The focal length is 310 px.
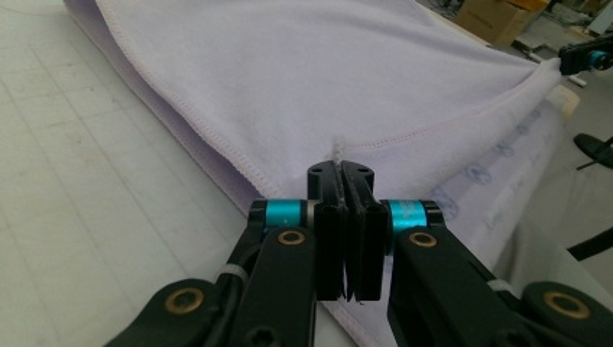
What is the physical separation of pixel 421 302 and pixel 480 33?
2908 mm

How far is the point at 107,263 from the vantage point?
114mm

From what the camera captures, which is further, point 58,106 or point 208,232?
point 58,106

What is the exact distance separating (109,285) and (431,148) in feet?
0.562

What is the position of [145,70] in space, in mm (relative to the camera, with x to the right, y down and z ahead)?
(-88, -56, 170)

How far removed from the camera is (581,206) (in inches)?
57.55

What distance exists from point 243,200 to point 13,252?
81 millimetres

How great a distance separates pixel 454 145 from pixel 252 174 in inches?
5.13

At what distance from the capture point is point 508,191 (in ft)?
0.689

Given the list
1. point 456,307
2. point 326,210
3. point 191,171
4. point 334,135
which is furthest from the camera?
point 334,135

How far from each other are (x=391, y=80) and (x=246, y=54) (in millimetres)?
122

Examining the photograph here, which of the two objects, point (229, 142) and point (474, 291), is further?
point (229, 142)

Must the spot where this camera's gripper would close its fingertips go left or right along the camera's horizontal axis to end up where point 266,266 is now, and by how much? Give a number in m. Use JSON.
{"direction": "left", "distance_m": 0.017}

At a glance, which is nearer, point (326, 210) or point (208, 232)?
point (326, 210)

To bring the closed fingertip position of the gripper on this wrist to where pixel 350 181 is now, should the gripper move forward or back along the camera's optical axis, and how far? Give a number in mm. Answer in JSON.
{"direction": "back", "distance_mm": 20}

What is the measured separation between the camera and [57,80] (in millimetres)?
168

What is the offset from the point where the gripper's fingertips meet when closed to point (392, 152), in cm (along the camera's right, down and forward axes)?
(4.0, -1.9, 6.7)

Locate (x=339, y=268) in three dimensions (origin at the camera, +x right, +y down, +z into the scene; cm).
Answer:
(0.8, 2.5, 8.2)

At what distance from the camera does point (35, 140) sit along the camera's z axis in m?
0.140

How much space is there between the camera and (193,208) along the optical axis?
0.138 m

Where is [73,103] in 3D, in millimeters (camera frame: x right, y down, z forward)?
(-120, -36, 160)

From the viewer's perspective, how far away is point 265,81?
0.659 feet

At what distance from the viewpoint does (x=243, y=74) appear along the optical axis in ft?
0.658

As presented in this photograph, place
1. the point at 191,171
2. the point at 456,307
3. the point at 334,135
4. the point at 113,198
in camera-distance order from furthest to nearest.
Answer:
1. the point at 334,135
2. the point at 191,171
3. the point at 113,198
4. the point at 456,307

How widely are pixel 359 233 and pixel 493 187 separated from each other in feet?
0.562

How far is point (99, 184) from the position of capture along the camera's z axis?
0.134 m

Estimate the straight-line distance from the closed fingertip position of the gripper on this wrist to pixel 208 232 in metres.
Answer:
0.057
